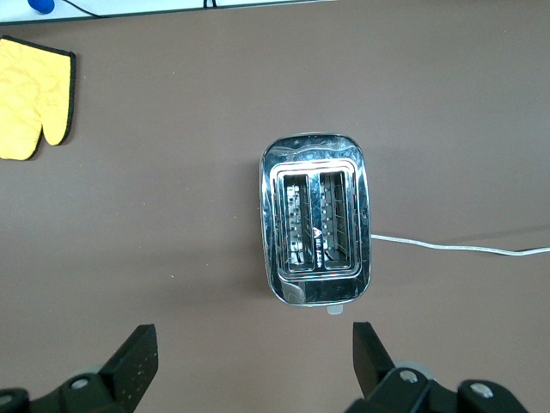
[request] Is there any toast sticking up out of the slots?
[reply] No, there isn't.
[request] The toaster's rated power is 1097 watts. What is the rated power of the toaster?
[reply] 1097 watts
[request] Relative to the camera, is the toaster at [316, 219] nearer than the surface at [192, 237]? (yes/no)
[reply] Yes.
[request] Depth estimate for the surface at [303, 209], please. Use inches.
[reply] 23.1 inches.
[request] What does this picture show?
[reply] It shows a top-down view of a metallic toaster on a grey-brown surface, with a yellow mitt to the upper left and black gripper fingers at the bottom.
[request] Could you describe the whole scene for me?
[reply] A shiny chrome two-slot toaster sits on a plain grey-brown surface, seen from above, with a white cord running off to the right. A yellow mitt with dark trim lies at the upper left, and two black gripper fingers reach in from the bottom. Along the top edge there is a strip of a pale surface with a blue object and a dark cord on it.
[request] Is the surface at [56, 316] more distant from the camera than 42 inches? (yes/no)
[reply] No.
